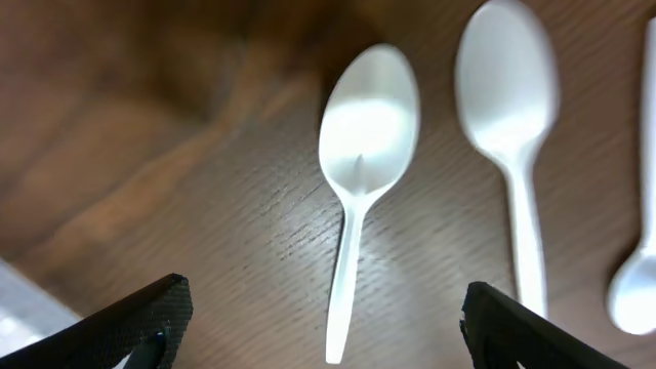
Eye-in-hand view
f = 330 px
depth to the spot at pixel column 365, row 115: 13.6 cm
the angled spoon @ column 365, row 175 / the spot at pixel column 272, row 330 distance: 10.6 cm
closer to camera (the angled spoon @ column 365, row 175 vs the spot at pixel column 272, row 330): the angled spoon @ column 365, row 175
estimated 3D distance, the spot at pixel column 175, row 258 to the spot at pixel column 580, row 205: 19.9 cm
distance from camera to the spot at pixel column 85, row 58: 13.2 cm
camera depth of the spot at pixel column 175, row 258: 16.7 cm
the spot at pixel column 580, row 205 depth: 15.7 cm
